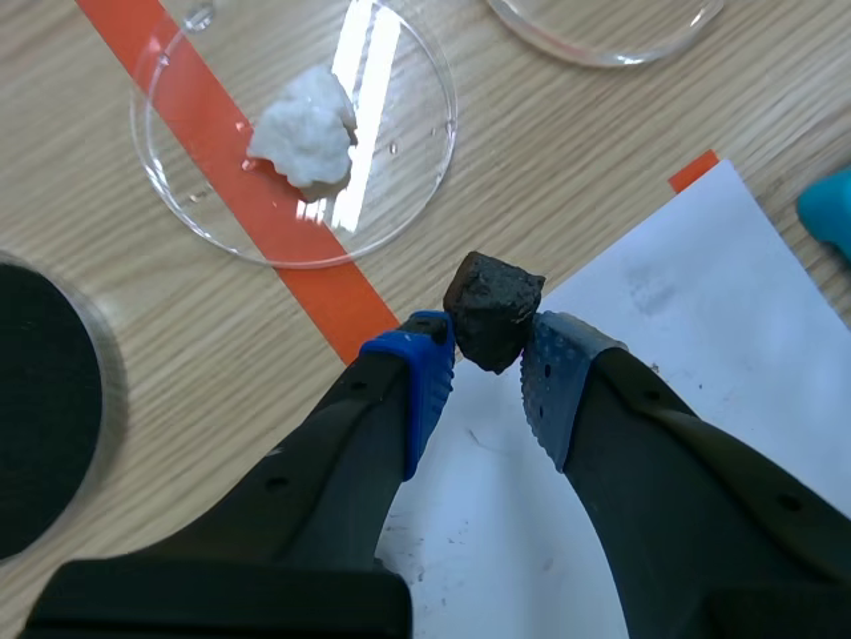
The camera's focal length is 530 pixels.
Q: 13 mm wide hole, the white mineral pass or not
1) No
2) Yes
A: 1
Q: distance camera the white paper
1) 269 mm
2) 450 mm
3) 97 mm
4) 161 mm
A: 4
Q: Straight-line distance, the black-filled round dish seen at (39,398) to the white mineral seen at (307,131)?
1) 103 mm
2) 150 mm
3) 321 mm
4) 219 mm
A: 1
Q: Guess how far the black-filled round dish is from the lens.
1) 72 mm
2) 140 mm
3) 520 mm
4) 269 mm
A: 2
